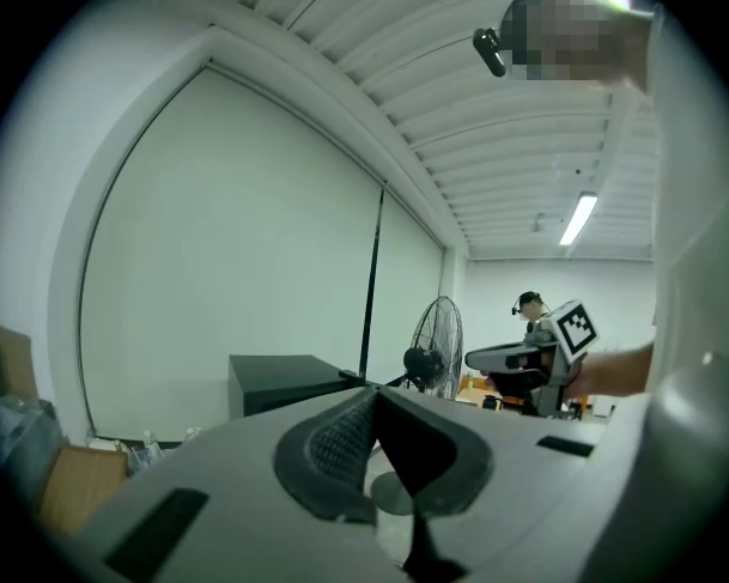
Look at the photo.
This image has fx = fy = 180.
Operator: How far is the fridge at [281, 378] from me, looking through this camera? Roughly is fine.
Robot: 49 cm
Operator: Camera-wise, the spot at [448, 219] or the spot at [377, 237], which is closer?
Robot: the spot at [377, 237]
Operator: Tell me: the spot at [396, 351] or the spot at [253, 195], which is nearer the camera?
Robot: the spot at [253, 195]
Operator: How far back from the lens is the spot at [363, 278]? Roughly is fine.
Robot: 153 cm
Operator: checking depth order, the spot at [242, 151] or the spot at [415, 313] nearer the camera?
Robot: the spot at [242, 151]
